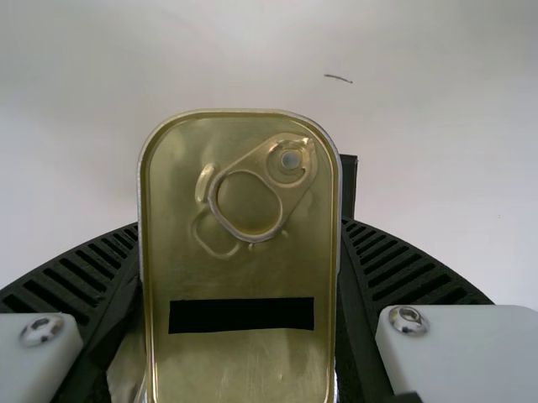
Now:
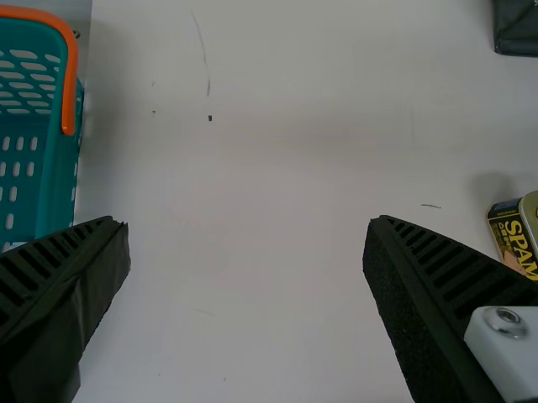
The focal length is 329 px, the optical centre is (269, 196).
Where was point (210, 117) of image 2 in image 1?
out of view
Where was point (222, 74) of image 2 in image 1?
out of view
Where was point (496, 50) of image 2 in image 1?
out of view
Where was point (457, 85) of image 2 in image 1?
out of view
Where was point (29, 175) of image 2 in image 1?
out of view
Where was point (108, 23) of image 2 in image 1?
out of view
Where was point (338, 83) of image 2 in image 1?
out of view
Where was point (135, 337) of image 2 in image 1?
out of view
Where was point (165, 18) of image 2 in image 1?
out of view
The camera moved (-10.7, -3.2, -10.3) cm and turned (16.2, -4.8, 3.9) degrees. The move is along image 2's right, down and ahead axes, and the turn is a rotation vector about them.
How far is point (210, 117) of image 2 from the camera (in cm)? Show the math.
Match in image 1: out of view, so can't triangulate
Depth by eye ≈ 34.6 cm
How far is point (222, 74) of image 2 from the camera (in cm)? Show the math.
Match in image 1: out of view, so can't triangulate
Depth by eye ≈ 35.9 cm
